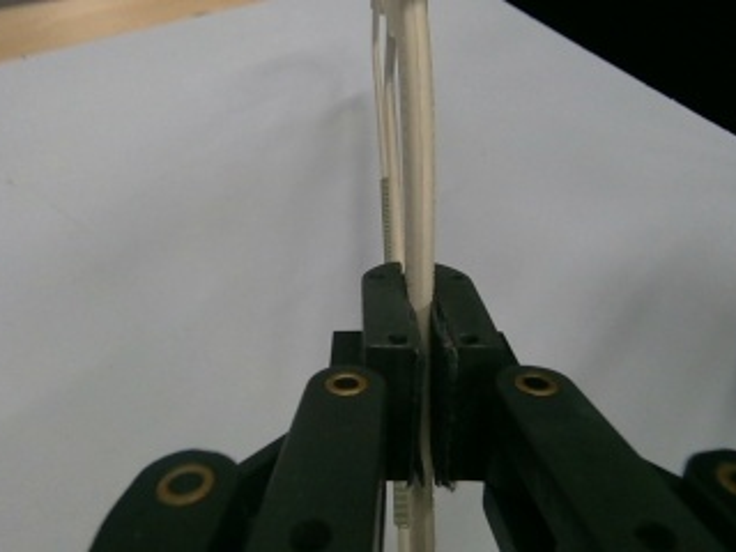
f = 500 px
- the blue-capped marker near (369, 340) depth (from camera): no blue-capped marker in this image
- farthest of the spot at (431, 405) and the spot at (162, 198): the spot at (162, 198)
